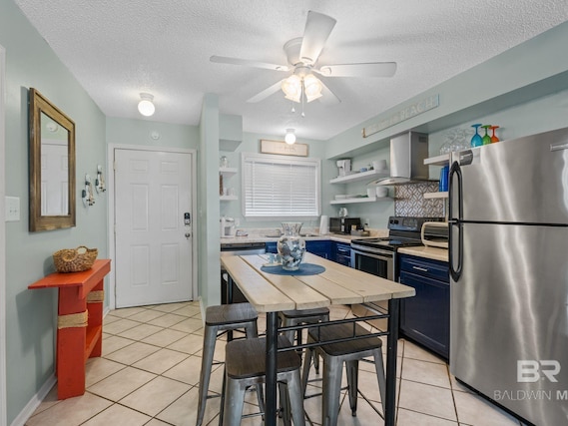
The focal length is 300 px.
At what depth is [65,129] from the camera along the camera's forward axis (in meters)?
2.58

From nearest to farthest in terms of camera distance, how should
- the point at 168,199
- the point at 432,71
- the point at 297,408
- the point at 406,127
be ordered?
the point at 297,408 → the point at 432,71 → the point at 406,127 → the point at 168,199

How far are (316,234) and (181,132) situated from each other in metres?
2.50

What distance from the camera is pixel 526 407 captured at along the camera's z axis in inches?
66.1

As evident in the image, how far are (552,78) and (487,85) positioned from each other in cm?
44

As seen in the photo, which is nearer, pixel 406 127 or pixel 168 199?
pixel 406 127

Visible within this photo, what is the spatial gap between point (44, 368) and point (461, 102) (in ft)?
12.5

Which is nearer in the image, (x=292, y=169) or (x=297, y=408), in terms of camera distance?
(x=297, y=408)

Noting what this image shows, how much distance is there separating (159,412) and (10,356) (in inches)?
34.9

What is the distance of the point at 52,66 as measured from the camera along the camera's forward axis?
7.79ft

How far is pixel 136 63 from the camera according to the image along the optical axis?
2.56 meters

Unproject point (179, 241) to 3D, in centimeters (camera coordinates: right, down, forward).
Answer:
(-145, 40, 428)

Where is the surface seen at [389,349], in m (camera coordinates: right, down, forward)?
(0.53, 0.68, 1.48)

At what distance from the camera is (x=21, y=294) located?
6.19 feet

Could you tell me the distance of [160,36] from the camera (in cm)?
215

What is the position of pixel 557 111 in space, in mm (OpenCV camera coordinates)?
(2055, -765, 2185)

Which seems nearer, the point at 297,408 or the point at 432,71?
the point at 297,408

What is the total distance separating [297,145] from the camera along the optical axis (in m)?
4.92

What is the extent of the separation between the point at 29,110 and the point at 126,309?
110 inches

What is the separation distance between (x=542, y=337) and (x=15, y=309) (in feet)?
9.75

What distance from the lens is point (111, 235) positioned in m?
4.00

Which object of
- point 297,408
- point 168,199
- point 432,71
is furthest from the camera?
point 168,199

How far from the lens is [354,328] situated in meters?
1.61
